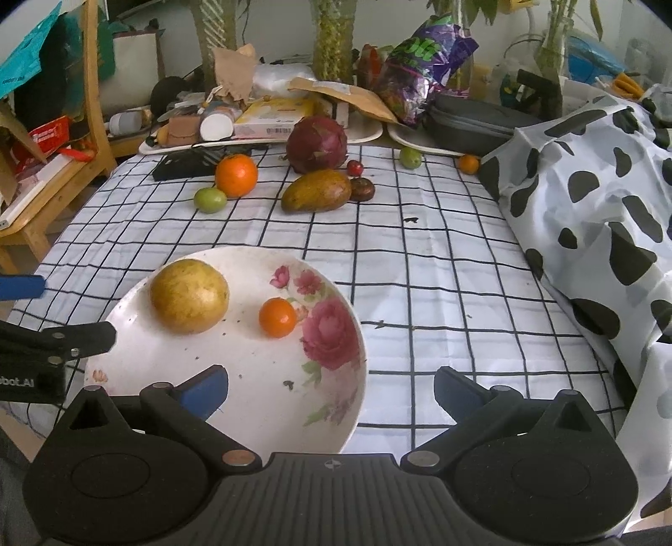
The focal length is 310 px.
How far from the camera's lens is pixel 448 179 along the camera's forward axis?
0.375m

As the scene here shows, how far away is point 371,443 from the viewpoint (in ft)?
0.591

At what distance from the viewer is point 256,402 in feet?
0.634

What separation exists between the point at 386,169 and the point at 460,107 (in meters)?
0.158

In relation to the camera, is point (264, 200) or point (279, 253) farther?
point (264, 200)

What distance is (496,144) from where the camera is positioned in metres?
0.356

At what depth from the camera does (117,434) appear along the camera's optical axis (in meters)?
0.055

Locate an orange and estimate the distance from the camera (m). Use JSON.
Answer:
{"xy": [236, 175], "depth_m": 0.319}

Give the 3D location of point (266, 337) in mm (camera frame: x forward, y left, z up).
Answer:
(224, 47, -32)

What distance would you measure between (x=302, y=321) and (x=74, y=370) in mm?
212

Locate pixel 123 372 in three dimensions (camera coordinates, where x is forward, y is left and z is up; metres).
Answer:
(0.195, 0.157, -0.060)

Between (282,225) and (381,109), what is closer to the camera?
(282,225)

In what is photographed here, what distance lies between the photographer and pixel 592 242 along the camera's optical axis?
0.752ft

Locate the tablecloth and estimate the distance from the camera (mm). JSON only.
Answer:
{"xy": [441, 294], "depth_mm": 254}

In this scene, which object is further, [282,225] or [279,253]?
[282,225]

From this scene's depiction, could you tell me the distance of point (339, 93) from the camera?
0.387 meters

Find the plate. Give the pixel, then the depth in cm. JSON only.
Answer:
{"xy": [336, 403], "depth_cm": 18.3}

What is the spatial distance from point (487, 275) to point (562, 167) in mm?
173

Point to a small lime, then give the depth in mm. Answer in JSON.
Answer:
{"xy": [210, 200], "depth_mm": 317}

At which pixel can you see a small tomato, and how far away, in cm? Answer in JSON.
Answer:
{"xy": [277, 317], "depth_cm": 21.2}

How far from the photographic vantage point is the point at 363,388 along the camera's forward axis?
6.74 inches

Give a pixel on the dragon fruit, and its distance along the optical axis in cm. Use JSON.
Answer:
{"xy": [317, 145], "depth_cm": 32.9}

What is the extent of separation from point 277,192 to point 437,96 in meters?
0.302
